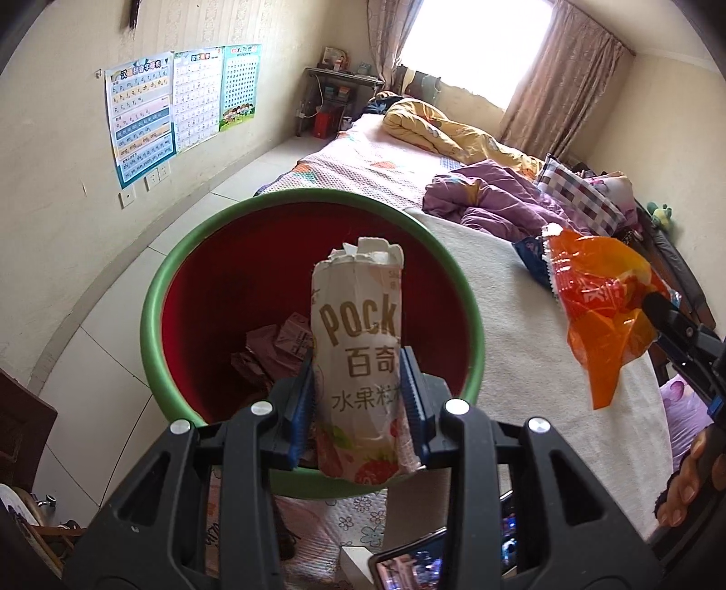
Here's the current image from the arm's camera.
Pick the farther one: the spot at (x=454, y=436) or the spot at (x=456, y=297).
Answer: the spot at (x=456, y=297)
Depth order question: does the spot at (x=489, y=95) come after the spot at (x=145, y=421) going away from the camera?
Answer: yes
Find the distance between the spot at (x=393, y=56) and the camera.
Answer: around 1.918 m
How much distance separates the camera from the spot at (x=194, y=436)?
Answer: around 0.062 m
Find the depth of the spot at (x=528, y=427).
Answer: around 0.062 m
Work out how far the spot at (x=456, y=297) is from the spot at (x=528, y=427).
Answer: around 0.156 m
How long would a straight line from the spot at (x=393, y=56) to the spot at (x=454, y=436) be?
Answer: around 2.835 m
